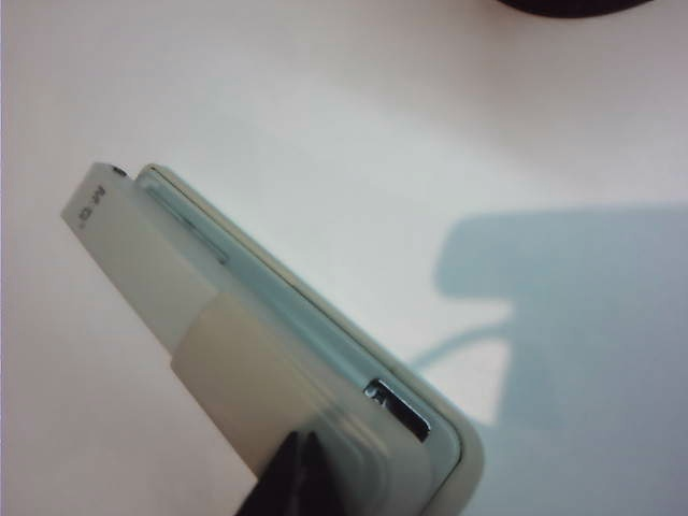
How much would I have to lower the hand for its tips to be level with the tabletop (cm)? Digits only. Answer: 4.6
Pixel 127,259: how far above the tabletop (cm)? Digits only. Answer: 2.0
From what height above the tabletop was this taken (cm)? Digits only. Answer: 13.5
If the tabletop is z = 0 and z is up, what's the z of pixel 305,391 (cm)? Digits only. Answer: 3.6
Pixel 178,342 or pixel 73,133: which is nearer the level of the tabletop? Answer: pixel 73,133
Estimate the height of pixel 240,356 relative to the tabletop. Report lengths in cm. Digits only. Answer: 3.2
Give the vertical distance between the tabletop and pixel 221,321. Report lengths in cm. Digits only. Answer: 3.0
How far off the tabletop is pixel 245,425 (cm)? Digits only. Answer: 3.5
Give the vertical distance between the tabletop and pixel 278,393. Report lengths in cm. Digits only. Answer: 3.5
